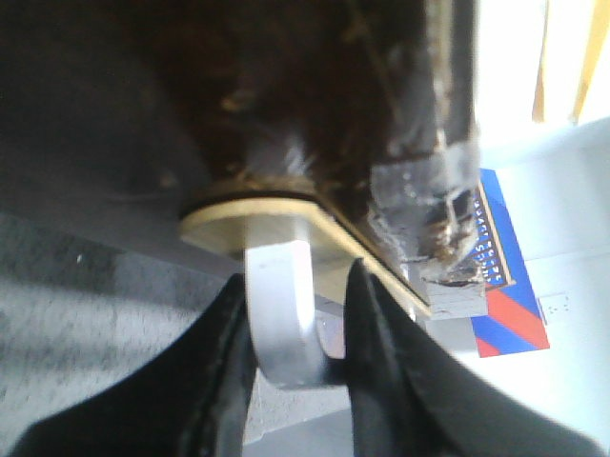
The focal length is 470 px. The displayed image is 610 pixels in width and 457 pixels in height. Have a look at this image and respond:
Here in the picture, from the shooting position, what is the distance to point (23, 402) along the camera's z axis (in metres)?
0.188

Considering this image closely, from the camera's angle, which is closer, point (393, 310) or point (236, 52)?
point (236, 52)

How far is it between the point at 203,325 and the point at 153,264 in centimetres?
19.5

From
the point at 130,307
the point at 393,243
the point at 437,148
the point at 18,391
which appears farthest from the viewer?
the point at 130,307

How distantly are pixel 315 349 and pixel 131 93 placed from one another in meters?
0.067

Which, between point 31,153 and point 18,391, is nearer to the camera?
point 31,153

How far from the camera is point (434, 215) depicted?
4.95 inches

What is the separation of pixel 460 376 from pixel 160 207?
0.214 ft

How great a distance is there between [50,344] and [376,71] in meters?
0.199

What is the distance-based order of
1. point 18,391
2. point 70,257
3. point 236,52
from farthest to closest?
point 70,257 → point 18,391 → point 236,52

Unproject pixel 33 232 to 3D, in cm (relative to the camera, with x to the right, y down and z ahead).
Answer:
(-12.1, 1.1, 21.0)

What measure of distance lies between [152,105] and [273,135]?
0.065 ft

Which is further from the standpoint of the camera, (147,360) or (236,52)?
(147,360)

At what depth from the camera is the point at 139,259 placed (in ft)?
0.880

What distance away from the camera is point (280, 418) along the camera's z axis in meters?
0.379

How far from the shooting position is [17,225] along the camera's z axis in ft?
0.667

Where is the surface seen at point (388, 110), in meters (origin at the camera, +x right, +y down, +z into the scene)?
(0.014, -0.016, 0.077)

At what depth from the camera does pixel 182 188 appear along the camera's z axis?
0.090 metres

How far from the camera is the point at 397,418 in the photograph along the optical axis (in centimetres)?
8.4

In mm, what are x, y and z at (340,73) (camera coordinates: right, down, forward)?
(5, -19, 67)

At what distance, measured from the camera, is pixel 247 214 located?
93 mm

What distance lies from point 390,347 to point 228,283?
0.148ft

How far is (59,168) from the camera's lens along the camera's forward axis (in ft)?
0.262
